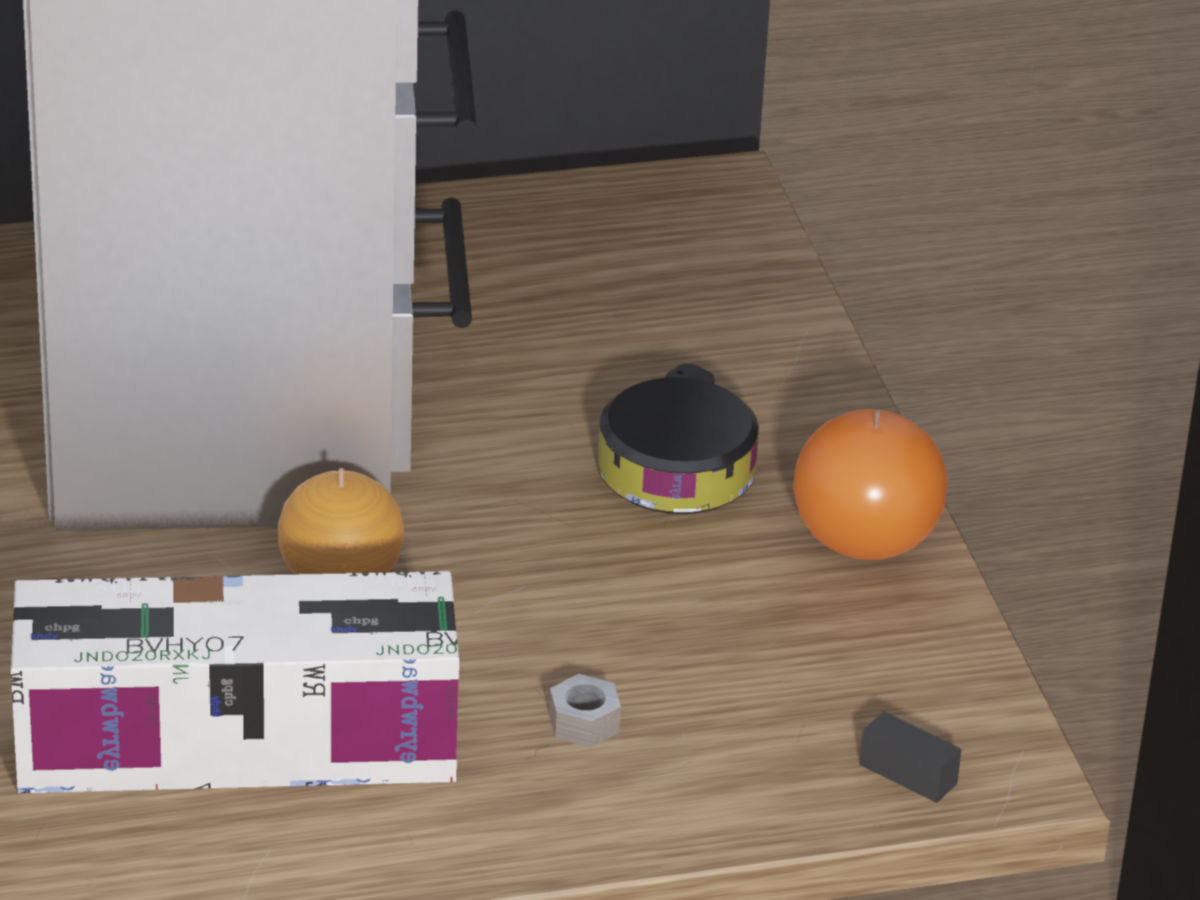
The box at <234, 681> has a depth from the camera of 6.4 feet.
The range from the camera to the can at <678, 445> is 7.1 feet.
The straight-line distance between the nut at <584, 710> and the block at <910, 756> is 0.5 feet.
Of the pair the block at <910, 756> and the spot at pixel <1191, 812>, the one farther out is the spot at pixel <1191, 812>.
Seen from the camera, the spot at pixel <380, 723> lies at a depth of 6.4 feet.
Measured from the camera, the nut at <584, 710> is 6.7 feet away.
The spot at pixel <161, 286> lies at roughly 6.7 feet from the camera.
